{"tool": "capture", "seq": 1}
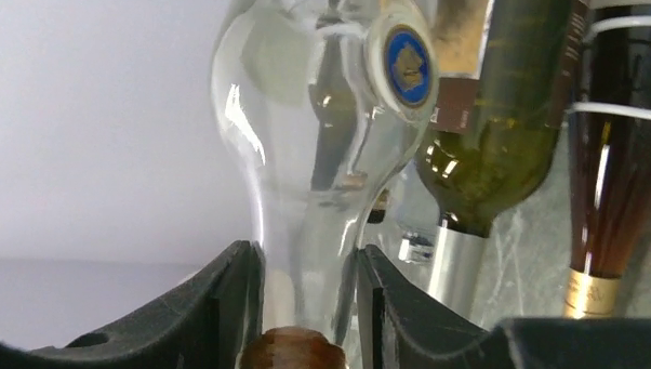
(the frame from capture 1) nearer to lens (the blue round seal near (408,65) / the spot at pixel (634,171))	The blue round seal near (408,65).
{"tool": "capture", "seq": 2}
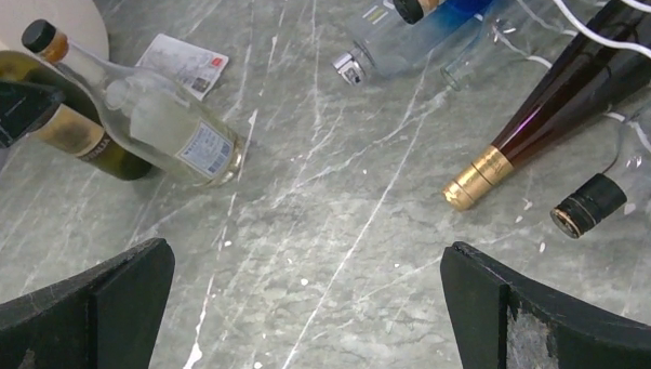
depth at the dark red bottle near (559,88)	15.6 inches.
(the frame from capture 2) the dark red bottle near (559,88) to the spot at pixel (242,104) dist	14.8 inches.
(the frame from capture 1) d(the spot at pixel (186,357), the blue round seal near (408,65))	3.7 inches.
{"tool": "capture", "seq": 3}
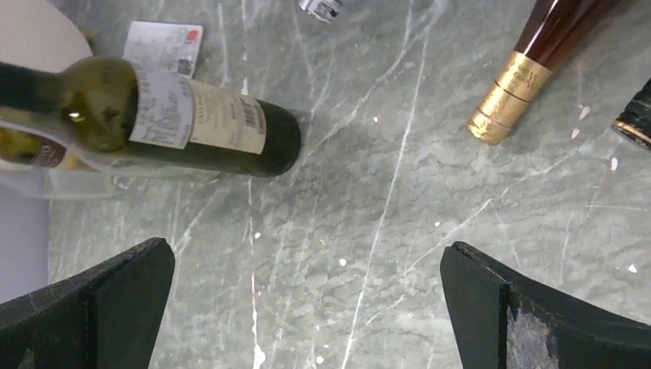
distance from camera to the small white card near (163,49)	24.4 inches.
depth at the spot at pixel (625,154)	11.8 inches.
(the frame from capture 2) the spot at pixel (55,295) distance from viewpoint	3.7 inches.
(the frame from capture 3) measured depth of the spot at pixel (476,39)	14.4 inches.
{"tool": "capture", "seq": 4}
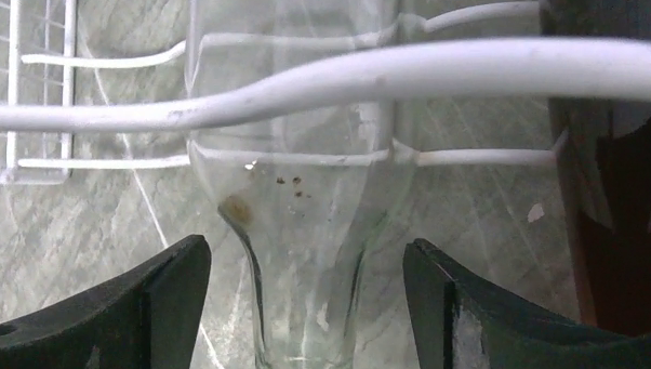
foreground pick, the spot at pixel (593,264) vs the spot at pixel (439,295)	The spot at pixel (439,295).
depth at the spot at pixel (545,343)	2.4 inches.
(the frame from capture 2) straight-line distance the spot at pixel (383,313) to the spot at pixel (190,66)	17.9 inches.
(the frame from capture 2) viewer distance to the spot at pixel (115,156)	21.8 inches.
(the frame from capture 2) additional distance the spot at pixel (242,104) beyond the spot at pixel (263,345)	5.7 inches.
